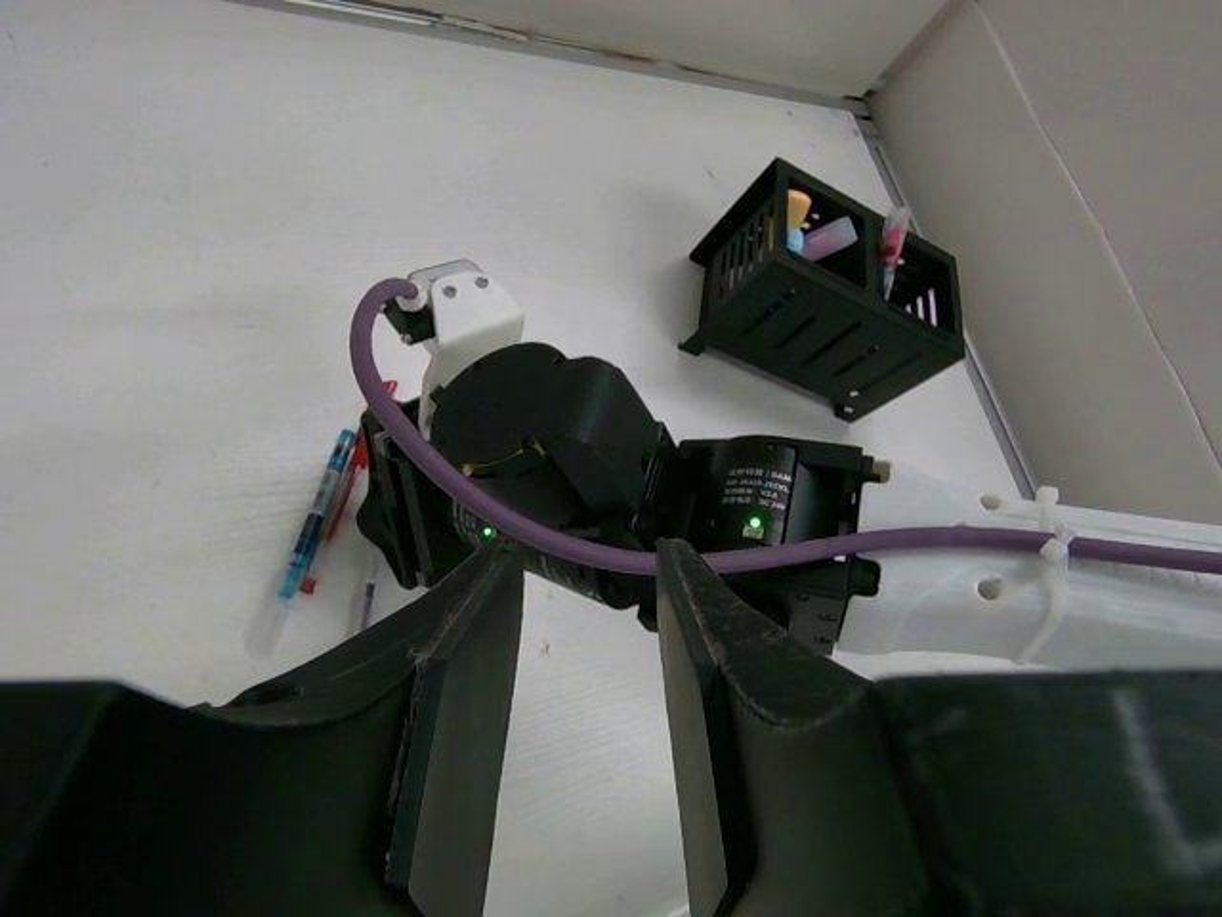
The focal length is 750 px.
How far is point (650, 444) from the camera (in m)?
0.29
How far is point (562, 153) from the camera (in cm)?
64.4
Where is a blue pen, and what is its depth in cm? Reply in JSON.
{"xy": [316, 520], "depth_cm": 43.6}
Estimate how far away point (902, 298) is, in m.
0.64
